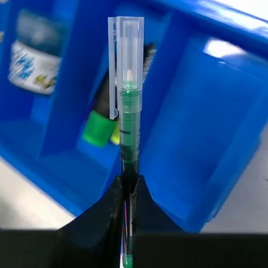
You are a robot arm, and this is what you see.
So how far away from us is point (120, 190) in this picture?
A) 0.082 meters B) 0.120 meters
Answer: B) 0.120 meters
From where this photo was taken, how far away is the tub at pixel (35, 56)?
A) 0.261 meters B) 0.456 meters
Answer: A) 0.261 meters
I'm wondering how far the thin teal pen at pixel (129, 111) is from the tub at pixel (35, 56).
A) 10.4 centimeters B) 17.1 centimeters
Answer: B) 17.1 centimeters
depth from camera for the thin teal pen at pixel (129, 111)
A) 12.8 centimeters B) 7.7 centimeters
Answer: A) 12.8 centimeters
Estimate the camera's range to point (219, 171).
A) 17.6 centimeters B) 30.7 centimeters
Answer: A) 17.6 centimeters
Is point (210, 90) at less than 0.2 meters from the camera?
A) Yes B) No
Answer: B) No
